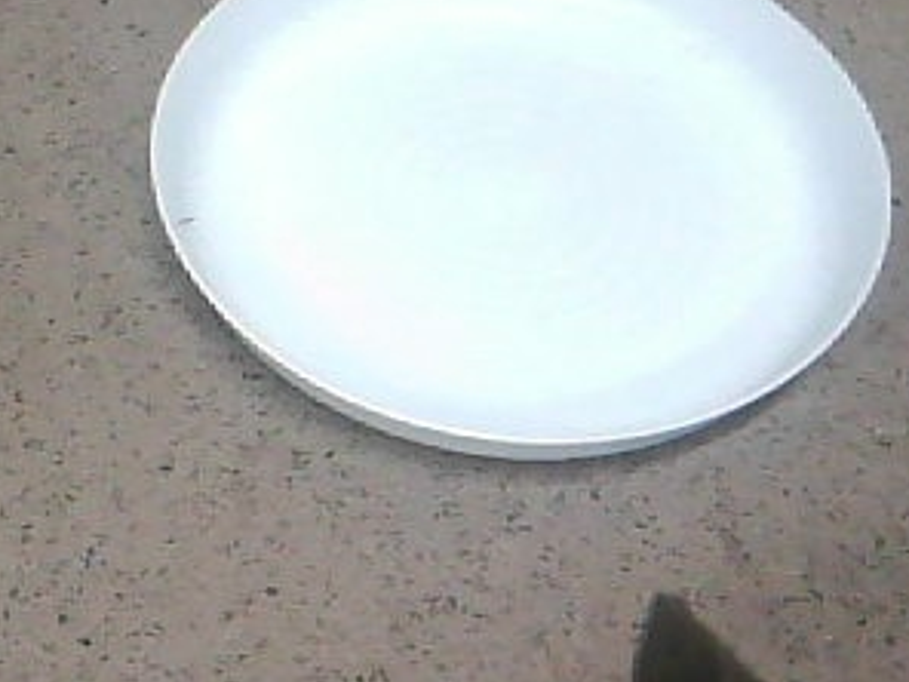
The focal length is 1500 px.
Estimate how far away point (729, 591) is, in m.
0.326
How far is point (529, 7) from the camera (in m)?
0.430
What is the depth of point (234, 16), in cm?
41.0
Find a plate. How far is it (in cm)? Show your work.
Location: (529, 188)
Edges: (155, 184), (889, 184)
Size in the image = 889 − 155 = 734 px
Real size ≈ 18.1 cm
Depth = focal length × real size ÷ size in the image = 1500 × 18.1 ÷ 734 = 37.0 cm
